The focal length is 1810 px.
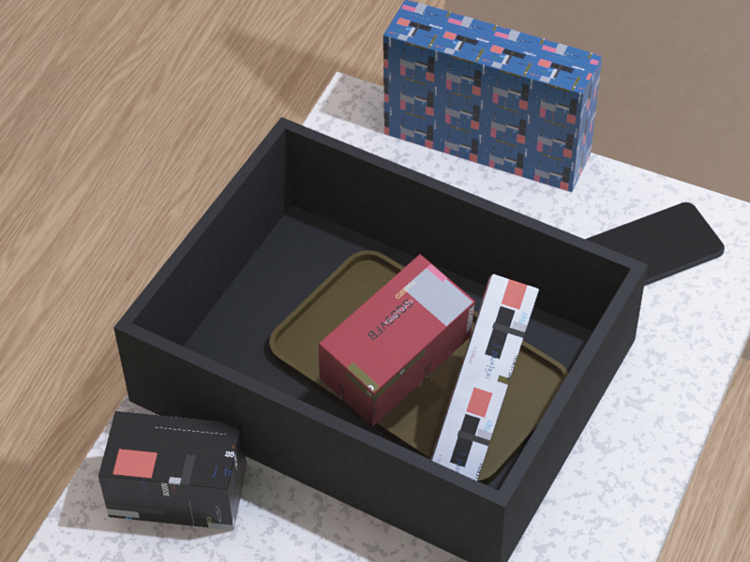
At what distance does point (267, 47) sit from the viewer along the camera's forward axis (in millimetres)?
3061

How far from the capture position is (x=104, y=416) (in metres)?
2.601

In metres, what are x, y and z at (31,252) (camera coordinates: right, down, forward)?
(-0.531, -0.044, 2.791)

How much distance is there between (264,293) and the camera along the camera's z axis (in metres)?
1.824

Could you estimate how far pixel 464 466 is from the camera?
1.631 m

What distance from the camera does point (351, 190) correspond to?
71.83 inches

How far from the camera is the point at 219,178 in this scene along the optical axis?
113.38 inches

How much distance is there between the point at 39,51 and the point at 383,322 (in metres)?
1.630

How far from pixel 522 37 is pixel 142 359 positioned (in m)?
0.513

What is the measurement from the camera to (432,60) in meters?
1.841

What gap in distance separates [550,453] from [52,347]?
123.5 cm

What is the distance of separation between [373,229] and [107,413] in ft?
2.878

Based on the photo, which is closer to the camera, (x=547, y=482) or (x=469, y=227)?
(x=547, y=482)

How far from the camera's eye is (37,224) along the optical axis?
111.26 inches

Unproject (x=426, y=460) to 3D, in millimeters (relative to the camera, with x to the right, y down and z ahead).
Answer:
(44, 155, 1561)

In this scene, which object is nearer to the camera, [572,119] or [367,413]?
[367,413]

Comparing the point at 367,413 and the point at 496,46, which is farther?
the point at 496,46

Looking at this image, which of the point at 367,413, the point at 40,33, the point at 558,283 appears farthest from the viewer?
the point at 40,33

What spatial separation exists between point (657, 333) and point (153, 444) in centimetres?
51.5

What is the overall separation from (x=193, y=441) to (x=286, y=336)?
0.194 metres

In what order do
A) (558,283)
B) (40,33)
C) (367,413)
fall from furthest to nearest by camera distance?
1. (40,33)
2. (558,283)
3. (367,413)

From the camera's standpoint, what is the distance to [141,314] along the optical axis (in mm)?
1668

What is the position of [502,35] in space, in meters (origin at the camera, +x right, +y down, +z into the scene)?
(0.130, -0.251, 1.840)
